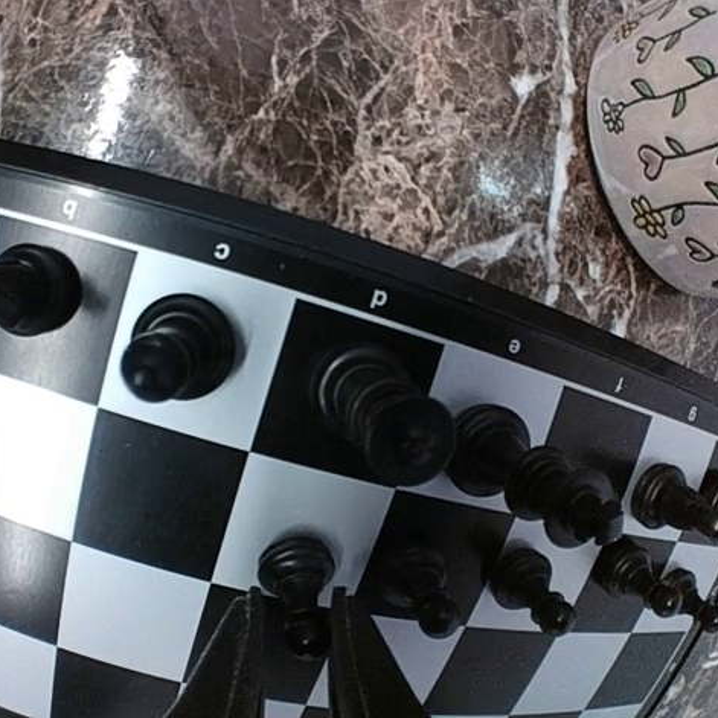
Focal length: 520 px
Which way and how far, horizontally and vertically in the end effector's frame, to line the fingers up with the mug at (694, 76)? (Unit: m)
Right 0.077 m / up 0.105 m

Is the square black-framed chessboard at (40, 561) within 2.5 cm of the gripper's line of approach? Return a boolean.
False

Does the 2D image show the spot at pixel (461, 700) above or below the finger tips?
Below

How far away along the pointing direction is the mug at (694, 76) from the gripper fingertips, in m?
0.026 m

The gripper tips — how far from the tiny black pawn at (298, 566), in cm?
1.1 cm

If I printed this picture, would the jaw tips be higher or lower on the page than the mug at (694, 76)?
Lower

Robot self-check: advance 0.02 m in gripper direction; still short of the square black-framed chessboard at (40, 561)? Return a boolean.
False

